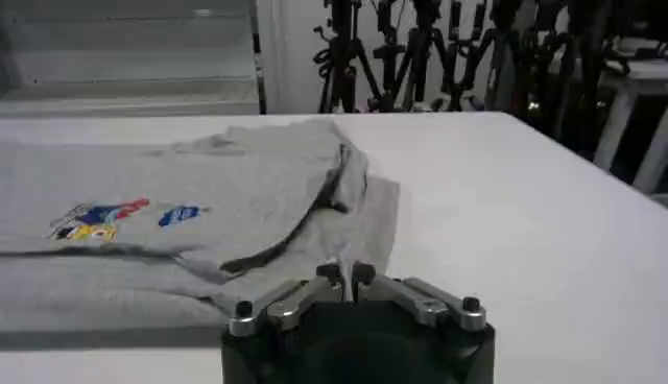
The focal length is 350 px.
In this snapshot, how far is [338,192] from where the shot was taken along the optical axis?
13.32 inches

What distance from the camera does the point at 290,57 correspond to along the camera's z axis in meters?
1.43

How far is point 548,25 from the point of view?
1096mm

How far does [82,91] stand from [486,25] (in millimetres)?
1433

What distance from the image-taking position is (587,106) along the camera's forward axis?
3.625 feet

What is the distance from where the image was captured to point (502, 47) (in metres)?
1.11

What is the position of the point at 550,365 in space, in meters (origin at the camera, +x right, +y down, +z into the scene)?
(0.118, 0.092, 0.189)

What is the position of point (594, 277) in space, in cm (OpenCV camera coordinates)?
(18.7, 5.7, 25.0)

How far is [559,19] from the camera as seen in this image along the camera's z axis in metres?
1.21

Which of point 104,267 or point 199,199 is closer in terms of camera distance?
point 104,267

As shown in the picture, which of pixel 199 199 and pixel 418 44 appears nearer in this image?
pixel 199 199

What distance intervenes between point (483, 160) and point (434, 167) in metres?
0.07

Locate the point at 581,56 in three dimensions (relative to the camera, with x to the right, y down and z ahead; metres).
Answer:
(0.780, -0.453, 1.094)

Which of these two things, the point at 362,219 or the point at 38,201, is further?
the point at 38,201

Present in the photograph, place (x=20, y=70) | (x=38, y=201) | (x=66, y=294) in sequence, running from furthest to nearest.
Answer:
(x=20, y=70), (x=38, y=201), (x=66, y=294)

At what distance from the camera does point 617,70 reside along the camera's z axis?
1010mm

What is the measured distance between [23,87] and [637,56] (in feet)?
7.62

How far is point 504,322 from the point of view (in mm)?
216

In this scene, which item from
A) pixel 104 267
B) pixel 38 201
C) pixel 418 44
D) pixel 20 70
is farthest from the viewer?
pixel 20 70

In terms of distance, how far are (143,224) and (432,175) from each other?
0.30m

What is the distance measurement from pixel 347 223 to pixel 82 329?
19.9cm

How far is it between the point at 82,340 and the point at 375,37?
1.47 m

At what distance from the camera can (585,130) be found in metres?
1.20
